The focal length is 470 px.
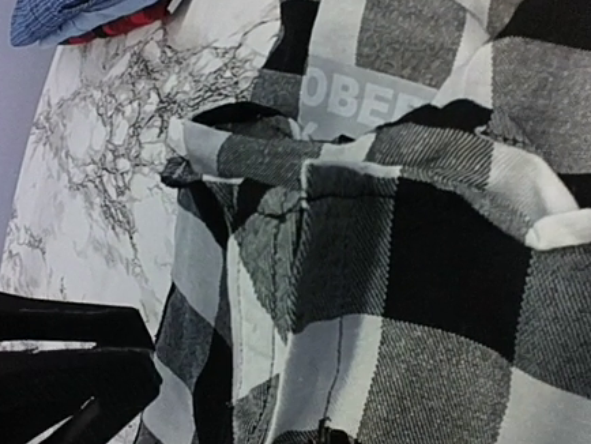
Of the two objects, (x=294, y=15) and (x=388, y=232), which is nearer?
(x=388, y=232)

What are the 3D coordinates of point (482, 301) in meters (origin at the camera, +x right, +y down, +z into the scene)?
(0.045, 0.019, 0.107)

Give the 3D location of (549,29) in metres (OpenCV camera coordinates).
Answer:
(0.077, -0.058, 0.120)

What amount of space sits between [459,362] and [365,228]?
43 millimetres

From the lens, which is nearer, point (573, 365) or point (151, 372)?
point (573, 365)

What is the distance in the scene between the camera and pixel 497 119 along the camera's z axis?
0.348 feet

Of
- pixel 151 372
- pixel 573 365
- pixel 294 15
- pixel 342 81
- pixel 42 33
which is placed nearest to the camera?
pixel 573 365

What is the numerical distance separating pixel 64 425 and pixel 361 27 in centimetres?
16.0

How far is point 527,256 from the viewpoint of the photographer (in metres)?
0.097

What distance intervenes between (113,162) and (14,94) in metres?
0.342

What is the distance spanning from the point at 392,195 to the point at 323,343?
4.3 centimetres

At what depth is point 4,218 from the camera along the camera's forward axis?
57.1cm

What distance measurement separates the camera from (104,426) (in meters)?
0.105

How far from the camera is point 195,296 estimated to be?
0.642 feet

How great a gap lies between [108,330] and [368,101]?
120 mm

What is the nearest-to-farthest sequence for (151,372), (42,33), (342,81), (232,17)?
(151,372) → (342,81) → (232,17) → (42,33)

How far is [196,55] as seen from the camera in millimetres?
292

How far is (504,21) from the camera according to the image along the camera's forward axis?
0.155 metres

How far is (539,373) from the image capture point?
9.6cm

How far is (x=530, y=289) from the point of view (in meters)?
0.096

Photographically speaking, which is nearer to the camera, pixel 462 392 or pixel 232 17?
pixel 462 392

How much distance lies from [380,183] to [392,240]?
0.050 feet

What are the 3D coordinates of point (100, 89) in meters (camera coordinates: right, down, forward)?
(-0.180, -0.122, 0.396)
